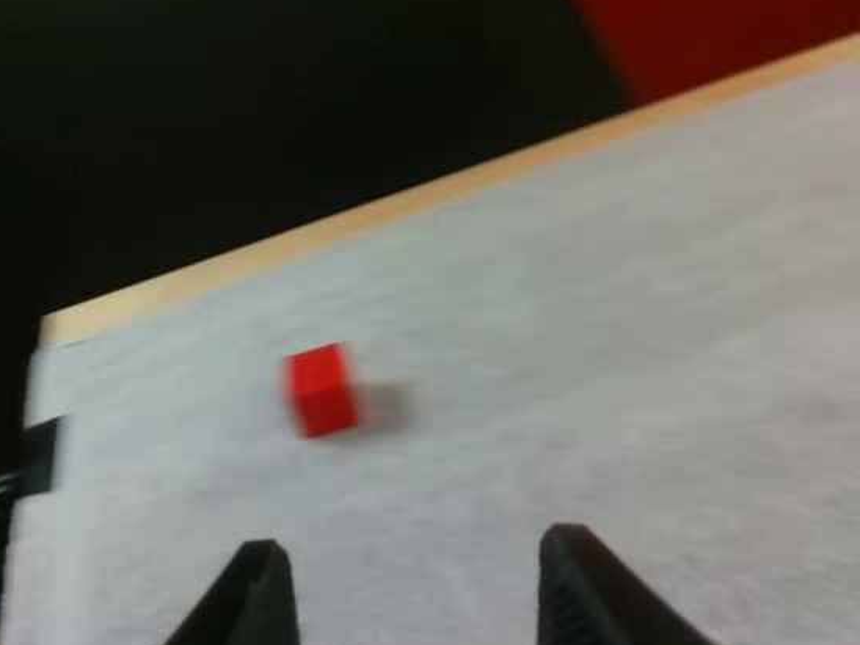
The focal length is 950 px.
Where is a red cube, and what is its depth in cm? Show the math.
Pixel: (324, 389)
Endpoints: (310, 350), (330, 434)
Apparent size = √((330 − 310)² + (434 − 350)²) = 86 px
Actual size ≈ 5.4 cm
Depth = focal length × actual size ÷ apparent size = 950 × 5.4 ÷ 86 = 59.7 cm
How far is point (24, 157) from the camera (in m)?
1.040
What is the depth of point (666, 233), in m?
0.658
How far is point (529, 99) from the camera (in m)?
1.107
